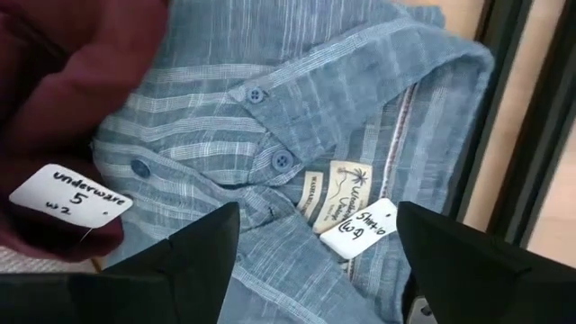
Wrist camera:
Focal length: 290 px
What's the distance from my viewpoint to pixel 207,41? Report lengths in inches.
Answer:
about 6.6 in
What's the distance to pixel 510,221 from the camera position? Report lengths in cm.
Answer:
about 20.7 cm
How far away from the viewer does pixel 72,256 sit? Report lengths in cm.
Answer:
about 17.3 cm
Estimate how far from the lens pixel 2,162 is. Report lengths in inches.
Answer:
about 6.2 in
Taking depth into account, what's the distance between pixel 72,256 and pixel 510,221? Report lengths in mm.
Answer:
about 291 mm
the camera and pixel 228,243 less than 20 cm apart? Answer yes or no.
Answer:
yes
